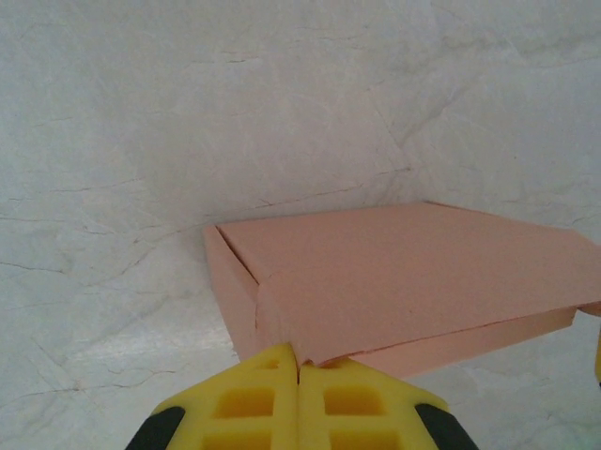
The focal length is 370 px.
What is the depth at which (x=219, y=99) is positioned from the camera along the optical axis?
19.7 cm

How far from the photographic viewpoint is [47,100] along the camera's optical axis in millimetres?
172

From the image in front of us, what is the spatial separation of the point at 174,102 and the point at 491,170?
220 mm

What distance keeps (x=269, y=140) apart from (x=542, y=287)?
0.490 feet

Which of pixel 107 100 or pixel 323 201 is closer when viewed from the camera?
pixel 107 100

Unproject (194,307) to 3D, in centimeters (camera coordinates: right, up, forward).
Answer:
(-5.8, -4.7, 21.4)

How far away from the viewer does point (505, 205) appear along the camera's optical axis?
276 millimetres

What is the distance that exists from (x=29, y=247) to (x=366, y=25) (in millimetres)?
219

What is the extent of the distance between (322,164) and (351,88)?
1.91 inches

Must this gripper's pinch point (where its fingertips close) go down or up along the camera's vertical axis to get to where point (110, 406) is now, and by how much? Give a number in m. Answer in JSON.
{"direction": "down", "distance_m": 0.068}

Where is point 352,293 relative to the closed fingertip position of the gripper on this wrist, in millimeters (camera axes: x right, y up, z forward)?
(15, 17, 8)

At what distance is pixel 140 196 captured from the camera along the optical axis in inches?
7.62

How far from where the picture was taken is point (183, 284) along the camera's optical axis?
210 mm

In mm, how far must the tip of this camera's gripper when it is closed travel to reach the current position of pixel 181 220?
132

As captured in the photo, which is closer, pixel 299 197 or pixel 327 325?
pixel 327 325

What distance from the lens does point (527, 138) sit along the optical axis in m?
0.27

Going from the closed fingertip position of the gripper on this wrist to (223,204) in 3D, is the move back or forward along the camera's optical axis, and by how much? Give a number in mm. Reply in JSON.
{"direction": "forward", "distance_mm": 115}

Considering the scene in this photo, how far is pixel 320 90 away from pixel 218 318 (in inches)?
5.80

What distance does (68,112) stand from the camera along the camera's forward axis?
17.6 centimetres

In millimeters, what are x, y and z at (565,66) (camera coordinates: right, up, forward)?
(200, 119, 270)

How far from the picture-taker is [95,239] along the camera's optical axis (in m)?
0.19

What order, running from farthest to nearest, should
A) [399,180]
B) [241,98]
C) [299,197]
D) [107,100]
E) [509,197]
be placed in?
1. [509,197]
2. [399,180]
3. [299,197]
4. [241,98]
5. [107,100]

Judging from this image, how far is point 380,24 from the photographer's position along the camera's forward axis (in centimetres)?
21.8

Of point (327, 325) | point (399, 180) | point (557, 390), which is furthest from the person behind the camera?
point (557, 390)

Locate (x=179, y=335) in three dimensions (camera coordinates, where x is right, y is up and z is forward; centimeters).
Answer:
(-6.7, -6.4, 21.4)

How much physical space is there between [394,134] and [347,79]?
0.05m

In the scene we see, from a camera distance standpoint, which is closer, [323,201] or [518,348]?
[323,201]
